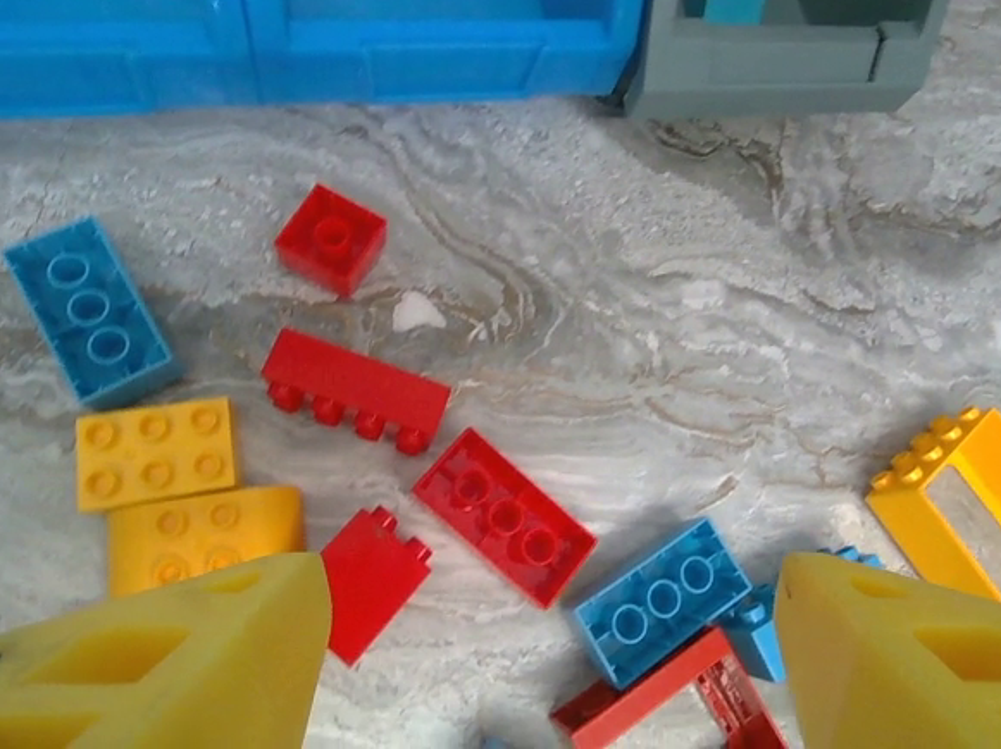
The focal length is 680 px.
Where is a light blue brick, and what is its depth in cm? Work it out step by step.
Pixel: (107, 343)
Endpoints: (48, 234), (138, 399)
Apparent span = √((138 − 48)² + (399 − 234)²) = 188 px
Physical span ≈ 6.7 cm
Depth = focal length × physical span / apparent span = 680 × 6.7 / 188 = 24.2 cm
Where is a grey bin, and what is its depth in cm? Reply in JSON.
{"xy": [841, 42], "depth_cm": 30.9}
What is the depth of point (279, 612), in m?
0.078
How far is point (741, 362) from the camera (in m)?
0.311
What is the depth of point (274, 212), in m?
0.283
